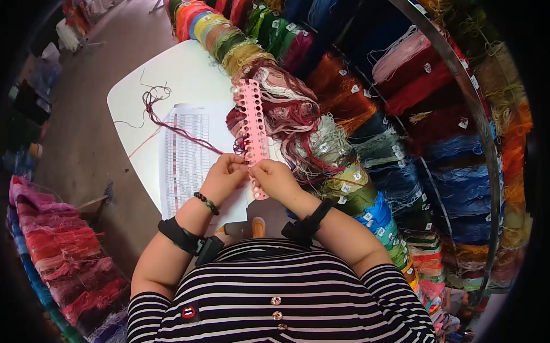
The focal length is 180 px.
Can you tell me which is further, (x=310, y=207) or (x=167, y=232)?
(x=310, y=207)

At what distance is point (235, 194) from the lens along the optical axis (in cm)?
40.3

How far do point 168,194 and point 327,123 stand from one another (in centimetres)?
41.6

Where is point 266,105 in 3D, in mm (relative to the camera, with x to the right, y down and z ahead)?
(-20, -159, 407)

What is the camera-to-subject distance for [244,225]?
4.317ft

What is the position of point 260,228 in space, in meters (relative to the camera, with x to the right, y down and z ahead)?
(-0.103, 0.419, 1.248)

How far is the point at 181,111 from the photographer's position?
15.48 inches

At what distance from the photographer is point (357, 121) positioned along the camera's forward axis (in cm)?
45.8

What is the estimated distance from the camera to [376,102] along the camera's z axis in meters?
0.398

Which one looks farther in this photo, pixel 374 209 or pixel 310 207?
pixel 374 209

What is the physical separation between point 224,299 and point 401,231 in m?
0.647

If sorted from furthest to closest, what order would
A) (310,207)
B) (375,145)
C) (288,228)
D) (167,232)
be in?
(375,145)
(288,228)
(310,207)
(167,232)

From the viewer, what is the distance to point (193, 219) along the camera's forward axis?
0.890 feet

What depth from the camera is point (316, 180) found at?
17.09 inches

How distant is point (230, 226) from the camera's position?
1.273 meters

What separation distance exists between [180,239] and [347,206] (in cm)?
37.5

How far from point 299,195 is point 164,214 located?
313mm

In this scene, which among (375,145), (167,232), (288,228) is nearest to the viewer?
(167,232)

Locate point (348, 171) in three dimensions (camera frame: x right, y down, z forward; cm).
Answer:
(17.4, 0.1, 39.3)

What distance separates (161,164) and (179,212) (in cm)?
15.8

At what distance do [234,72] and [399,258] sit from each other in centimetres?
72.2

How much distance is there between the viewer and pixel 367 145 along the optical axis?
1.567 ft
